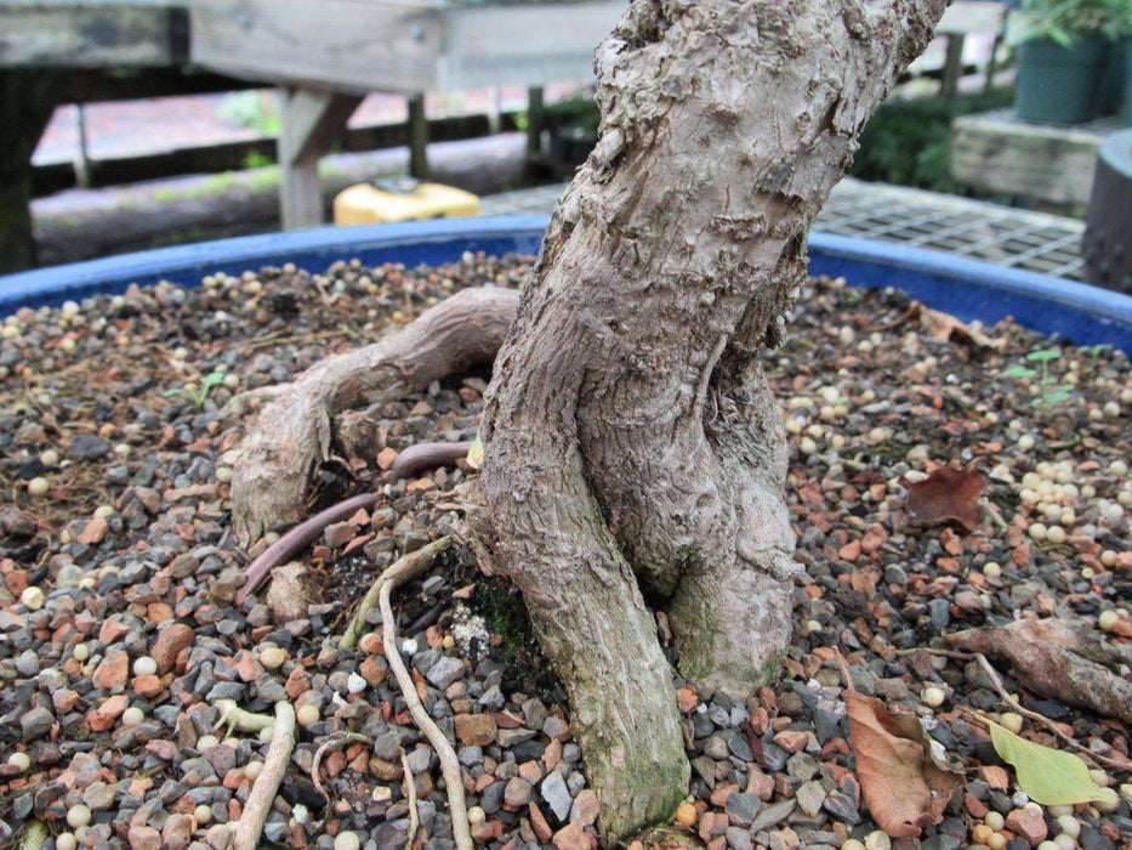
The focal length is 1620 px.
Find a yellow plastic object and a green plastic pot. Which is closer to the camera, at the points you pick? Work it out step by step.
Yellow plastic object: at (402, 202), depth ≈ 153.2 cm
Green plastic pot: at (1059, 80), depth ≈ 228.9 cm
Depths: 153.2 < 228.9
Closer: yellow plastic object
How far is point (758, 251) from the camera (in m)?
0.936
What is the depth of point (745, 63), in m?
0.904
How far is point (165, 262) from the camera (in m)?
1.335
